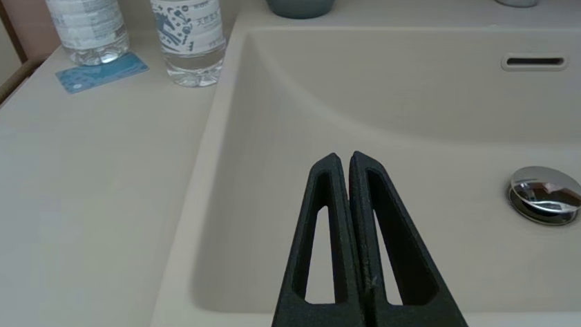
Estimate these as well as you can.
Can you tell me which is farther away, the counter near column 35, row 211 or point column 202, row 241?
the counter near column 35, row 211
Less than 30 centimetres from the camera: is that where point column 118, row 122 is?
no
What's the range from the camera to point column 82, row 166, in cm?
36.3 centimetres
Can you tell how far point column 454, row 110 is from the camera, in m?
0.460 metres
